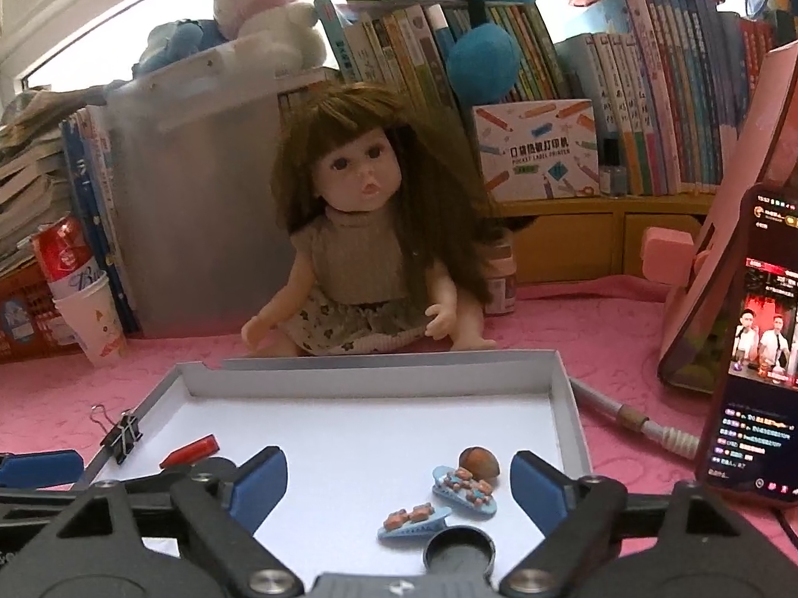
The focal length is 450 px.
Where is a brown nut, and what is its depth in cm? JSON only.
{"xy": [480, 461], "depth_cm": 23.4}
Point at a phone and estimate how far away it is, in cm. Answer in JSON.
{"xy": [777, 350], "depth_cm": 16.9}
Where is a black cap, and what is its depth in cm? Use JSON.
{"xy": [459, 555], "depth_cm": 19.6}
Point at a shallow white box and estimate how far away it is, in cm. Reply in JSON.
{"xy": [566, 397], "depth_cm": 24.8}
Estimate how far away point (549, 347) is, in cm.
35.0
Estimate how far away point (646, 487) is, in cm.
21.3
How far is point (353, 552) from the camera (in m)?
0.21
